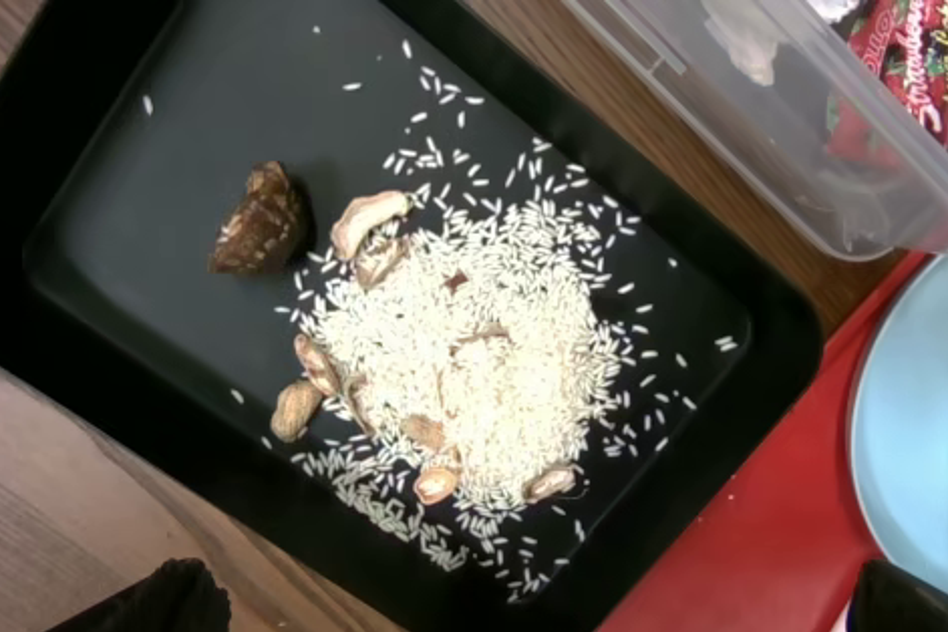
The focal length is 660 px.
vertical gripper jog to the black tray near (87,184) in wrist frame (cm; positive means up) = 2.6
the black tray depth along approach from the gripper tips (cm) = 17.6
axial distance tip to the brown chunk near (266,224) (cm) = 15.1
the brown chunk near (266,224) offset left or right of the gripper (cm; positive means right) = -9.3
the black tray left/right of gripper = left
